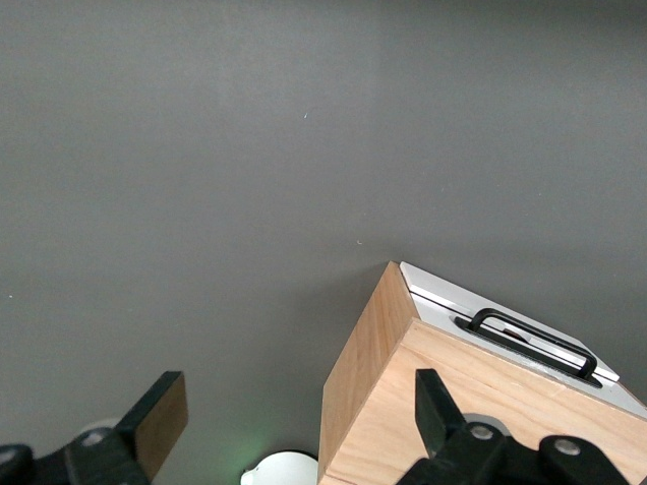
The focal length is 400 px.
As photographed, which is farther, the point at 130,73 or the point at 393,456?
the point at 130,73

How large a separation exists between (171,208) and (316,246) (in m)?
0.233

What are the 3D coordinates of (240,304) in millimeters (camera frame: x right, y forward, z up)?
(-137, 651, -103)

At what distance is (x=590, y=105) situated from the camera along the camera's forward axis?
1.807ft

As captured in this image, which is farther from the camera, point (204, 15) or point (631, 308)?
point (631, 308)

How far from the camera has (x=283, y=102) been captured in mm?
565

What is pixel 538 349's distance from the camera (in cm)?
48.8

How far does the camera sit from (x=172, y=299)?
65.4 cm

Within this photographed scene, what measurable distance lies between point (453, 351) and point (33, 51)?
688 millimetres

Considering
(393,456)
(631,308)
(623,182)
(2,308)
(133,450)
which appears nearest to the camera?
(133,450)

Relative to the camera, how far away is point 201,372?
68.9cm

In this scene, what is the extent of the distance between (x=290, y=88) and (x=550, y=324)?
0.555 metres

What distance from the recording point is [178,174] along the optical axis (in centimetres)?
59.9

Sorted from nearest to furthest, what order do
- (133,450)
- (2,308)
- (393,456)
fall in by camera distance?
(133,450) → (393,456) → (2,308)

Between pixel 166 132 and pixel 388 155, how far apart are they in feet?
1.078

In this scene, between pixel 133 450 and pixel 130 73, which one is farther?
pixel 130 73

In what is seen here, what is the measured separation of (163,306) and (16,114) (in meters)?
0.358

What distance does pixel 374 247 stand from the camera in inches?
24.29

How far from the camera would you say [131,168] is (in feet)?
1.964

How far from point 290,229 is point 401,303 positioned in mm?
222

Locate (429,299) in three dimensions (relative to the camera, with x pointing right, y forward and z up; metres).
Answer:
(0.137, 0.508, -0.074)

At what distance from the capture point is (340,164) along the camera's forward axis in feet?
1.920

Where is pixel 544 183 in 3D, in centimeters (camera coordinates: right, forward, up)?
(33.0, 58.2, 8.8)
